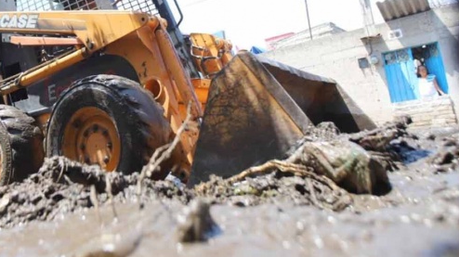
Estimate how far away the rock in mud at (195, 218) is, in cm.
146.9
